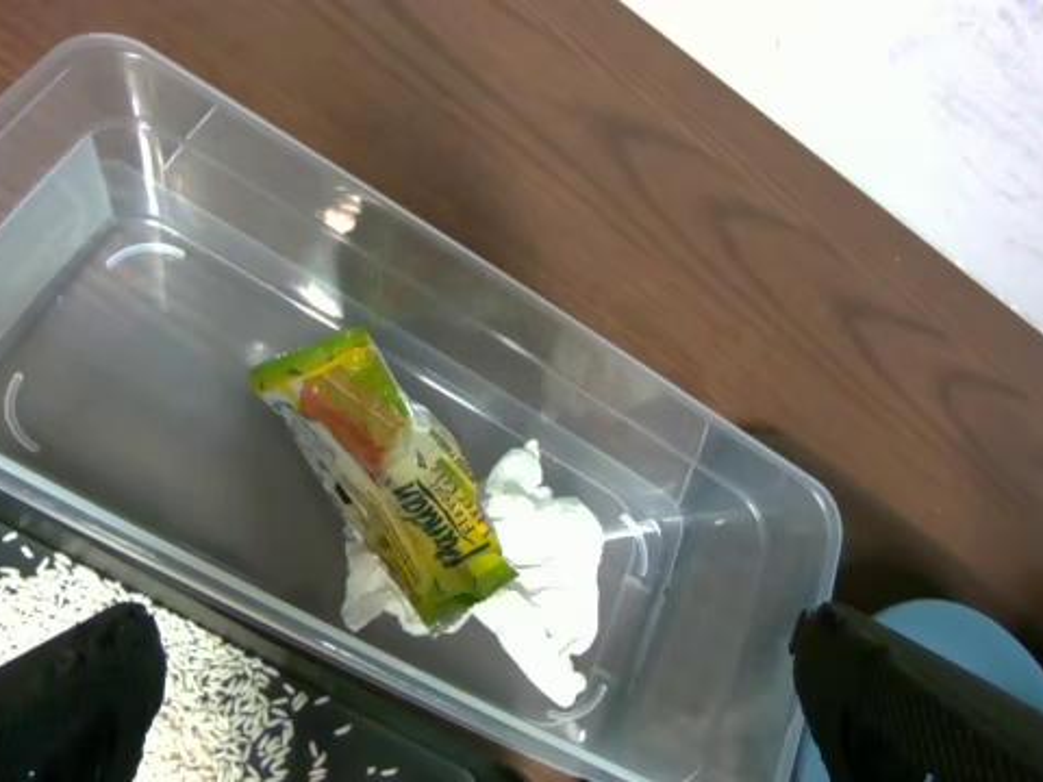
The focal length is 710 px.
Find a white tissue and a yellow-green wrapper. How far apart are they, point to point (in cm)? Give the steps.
White tissue: at (537, 615), depth ≈ 29.9 cm
Yellow-green wrapper: at (381, 452), depth ≈ 29.3 cm
Offset across the image ≈ 9.5 cm
Depth offset = 29.9 - 29.3 = 0.6 cm
Total distance = √(offset across the image² + depth offset²) = √(9.5² + 0.6²) = 9.5 cm
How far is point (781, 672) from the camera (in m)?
0.26
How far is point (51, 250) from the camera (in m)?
0.26
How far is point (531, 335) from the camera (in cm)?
28.3
